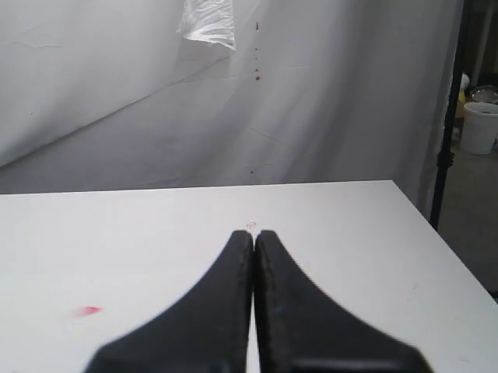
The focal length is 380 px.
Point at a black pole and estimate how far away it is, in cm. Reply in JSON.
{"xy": [445, 157], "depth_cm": 95.8}
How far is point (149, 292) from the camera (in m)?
0.47
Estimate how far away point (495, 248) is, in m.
1.71
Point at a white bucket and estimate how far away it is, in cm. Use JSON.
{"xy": [479, 134], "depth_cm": 258.0}
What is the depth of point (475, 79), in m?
3.20
